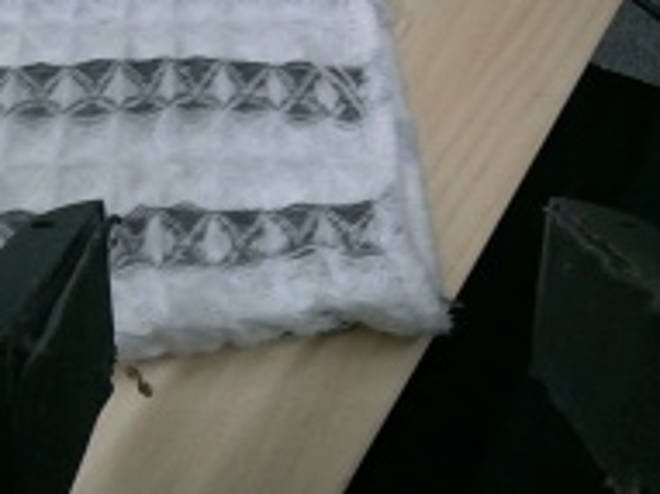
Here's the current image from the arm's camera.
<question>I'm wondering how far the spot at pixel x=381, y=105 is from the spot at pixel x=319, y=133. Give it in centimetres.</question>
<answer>About 1.4 cm apart.</answer>
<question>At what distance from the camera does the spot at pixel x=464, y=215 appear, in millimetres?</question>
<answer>Roughly 144 mm from the viewpoint.</answer>
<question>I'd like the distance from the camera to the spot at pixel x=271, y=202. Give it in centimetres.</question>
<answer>That's 13.9 cm.</answer>
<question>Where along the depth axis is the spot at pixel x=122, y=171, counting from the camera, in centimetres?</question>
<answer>The spot at pixel x=122, y=171 sits about 13.8 cm away.</answer>
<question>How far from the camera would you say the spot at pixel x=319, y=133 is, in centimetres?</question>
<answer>I'd say 14.7 cm.</answer>
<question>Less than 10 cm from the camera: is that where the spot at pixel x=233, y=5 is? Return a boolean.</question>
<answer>false</answer>
